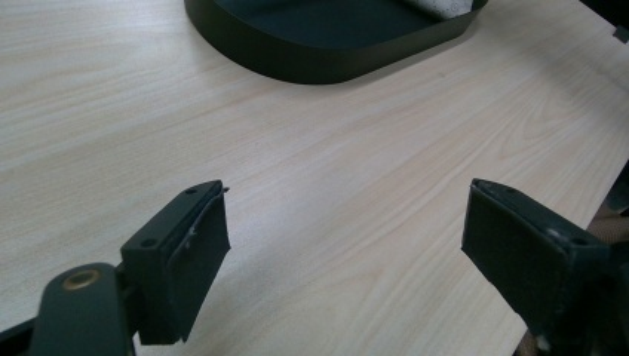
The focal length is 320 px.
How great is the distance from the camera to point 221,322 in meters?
0.128

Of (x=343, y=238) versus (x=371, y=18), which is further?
(x=371, y=18)

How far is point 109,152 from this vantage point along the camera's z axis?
150mm

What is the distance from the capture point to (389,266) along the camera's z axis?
6.37 inches

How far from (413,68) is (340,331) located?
203 millimetres

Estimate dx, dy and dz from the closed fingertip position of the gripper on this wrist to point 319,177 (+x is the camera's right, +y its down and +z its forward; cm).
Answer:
(-0.7, -0.8, 6.3)

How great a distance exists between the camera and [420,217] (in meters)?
0.183

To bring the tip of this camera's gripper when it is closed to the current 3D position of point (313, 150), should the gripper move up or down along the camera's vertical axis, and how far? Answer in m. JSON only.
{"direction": "up", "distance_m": 0.023}

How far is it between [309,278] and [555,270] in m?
0.101

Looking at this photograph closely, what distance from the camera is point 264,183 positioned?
0.165 meters

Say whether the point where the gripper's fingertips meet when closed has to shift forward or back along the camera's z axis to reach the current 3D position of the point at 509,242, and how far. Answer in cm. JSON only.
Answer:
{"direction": "back", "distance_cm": 3.5}

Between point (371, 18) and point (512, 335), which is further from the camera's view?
point (371, 18)

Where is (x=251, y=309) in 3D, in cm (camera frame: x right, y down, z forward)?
(-2.6, 5.5, 13.4)

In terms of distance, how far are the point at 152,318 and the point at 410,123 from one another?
19.5 centimetres

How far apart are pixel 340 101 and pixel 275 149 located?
6.1 centimetres

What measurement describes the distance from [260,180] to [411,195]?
8.9cm

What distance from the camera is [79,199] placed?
0.136 metres

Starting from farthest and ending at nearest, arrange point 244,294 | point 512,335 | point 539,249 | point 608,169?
1. point 608,169
2. point 512,335
3. point 244,294
4. point 539,249

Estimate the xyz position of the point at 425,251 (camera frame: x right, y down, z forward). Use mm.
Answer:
(59, 39, 172)

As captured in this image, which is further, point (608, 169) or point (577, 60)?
point (577, 60)

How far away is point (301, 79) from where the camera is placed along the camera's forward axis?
0.205 m

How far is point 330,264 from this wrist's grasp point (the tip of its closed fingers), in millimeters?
52

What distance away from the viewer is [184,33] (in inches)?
7.94

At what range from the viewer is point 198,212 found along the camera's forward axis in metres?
0.080

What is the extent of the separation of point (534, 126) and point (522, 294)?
24.1 centimetres

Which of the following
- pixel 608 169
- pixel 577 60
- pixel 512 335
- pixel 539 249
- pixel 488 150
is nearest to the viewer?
pixel 539 249

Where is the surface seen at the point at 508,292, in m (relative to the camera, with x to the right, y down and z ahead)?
(0.049, 0.029, 0.080)
